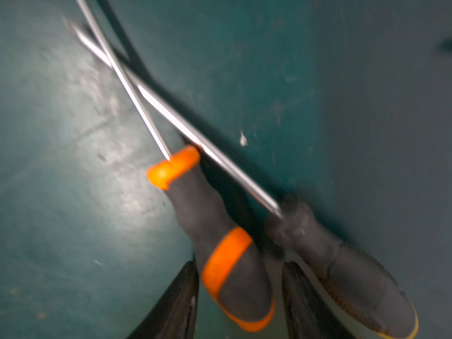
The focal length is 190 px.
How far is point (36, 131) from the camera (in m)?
0.08
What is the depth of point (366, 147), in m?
0.10
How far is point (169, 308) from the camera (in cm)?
6.4
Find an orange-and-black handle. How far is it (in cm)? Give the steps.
Position in the image: (228, 258)
Edges: (194, 253), (242, 228)
Span in pixels = √((242 − 194)² + (253 − 228)²) = 54 px
Physical span ≈ 2.2 cm
Distance = focal length × physical span ÷ span in pixels = 190 × 2.2 ÷ 54 = 7.7 cm
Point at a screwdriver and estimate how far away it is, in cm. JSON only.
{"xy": [360, 285], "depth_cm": 8.7}
